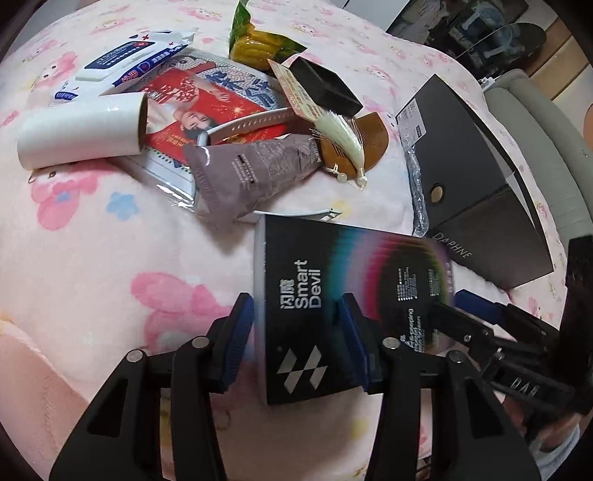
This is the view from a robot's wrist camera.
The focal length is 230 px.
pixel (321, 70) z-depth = 8.2 in
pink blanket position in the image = (109, 259)
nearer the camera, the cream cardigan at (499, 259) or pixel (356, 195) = cream cardigan not visible
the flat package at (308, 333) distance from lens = 4.4 in
